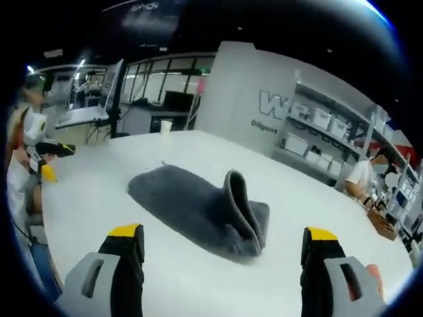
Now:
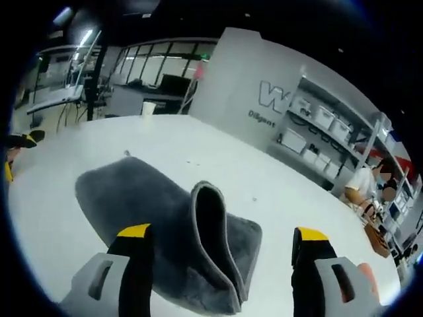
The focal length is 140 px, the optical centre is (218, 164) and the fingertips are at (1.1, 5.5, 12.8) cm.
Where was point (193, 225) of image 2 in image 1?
[229, 194]
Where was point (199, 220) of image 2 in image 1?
[232, 191]
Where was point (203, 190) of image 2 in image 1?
[234, 174]
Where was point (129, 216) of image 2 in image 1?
[180, 201]
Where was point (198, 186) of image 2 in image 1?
[230, 171]
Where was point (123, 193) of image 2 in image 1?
[172, 187]
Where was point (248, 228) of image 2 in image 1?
[259, 206]
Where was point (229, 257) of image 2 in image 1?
[252, 217]
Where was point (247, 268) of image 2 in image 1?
[262, 229]
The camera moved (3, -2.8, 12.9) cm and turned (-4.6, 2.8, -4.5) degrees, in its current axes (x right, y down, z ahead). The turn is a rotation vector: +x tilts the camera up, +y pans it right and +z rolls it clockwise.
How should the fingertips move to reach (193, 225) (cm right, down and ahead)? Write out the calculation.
Match in image 1: (229, 194)
Lens distortion: too large to triangulate
Depth: about 13.4 cm
Right of the camera: about -2.7 cm
Down from the camera: about 6.3 cm
From the fingertips = (right, down, depth) - fingertips = (-2.7, 6.3, 13.4) - (1.1, 5.5, 12.8) = (-3.8, 0.8, 0.6) cm
Is that point where the fingertips would close? maybe
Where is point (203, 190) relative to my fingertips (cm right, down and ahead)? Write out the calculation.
Match in image 1: (234, 174)
Lens distortion: small
Corrected for the turn = (234, 174) rotated by (4.6, -2.8, 4.5) degrees = (227, 164)
Shift in y = 164 - 190 = -26 px
Pixels from centre = 164 - 164 = 0 px
Depth = (focal length * move down - pixels from centre * move ahead) / shift = (140 * (-2.8) - 0 * 12.9) / (-26) = (-392 - 0) / (-26) = -392 / (-26) = 15.1 cm
Right of the camera = (x - centre x) * depth / focal length = (203 - 218) * 15.1 / 140 = -1.6 cm
Down from the camera = (y - centre y) * depth / focal length = (190 - 164) * 15.1 / 140 = 2.8 cm
From the fingertips = (right, down, depth) - fingertips = (-1.6, 2.8, 15.1) - (1.1, 5.5, 12.8) = (-2.7, -2.7, 2.3) cm
Is that point where the fingertips would close? no
